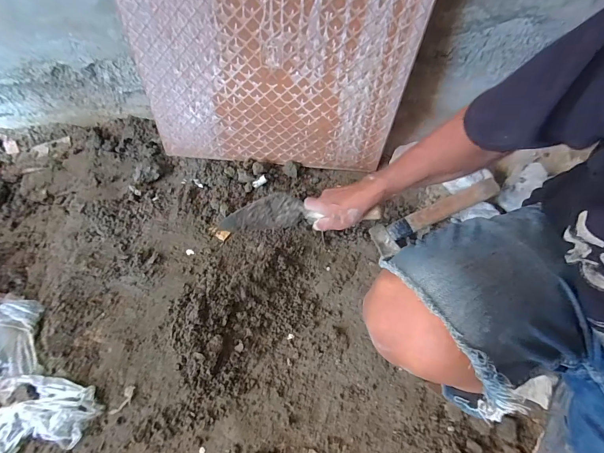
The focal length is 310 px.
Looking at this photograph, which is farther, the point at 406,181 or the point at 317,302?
the point at 317,302

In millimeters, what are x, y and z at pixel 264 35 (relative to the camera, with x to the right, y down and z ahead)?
(-63, -319, 522)

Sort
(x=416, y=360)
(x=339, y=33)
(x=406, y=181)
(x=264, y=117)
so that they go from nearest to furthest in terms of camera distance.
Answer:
(x=416, y=360), (x=406, y=181), (x=339, y=33), (x=264, y=117)

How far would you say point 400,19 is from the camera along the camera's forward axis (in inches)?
19.52

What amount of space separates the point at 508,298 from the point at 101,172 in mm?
850

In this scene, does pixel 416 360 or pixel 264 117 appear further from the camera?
pixel 264 117

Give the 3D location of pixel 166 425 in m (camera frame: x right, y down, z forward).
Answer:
(-0.231, 0.338, 0.529)

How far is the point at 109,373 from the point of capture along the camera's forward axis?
565 mm

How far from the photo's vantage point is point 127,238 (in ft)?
2.27

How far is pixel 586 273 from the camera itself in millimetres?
248

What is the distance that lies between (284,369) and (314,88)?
52.8cm

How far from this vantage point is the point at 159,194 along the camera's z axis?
728 mm

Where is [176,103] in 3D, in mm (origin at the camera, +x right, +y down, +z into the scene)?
(-252, -247, 629)

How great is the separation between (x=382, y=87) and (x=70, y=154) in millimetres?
747

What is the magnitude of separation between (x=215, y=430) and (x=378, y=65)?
2.255 feet

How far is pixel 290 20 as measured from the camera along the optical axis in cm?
50.3

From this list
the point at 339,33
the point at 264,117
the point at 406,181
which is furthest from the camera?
the point at 264,117

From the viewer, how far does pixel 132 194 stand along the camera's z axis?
733 mm

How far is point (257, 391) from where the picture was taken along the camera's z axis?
0.55 meters

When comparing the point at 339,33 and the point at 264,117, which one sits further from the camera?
the point at 264,117

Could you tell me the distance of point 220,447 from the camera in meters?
0.51

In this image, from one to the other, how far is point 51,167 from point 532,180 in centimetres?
109.9

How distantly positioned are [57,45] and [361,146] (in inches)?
25.03
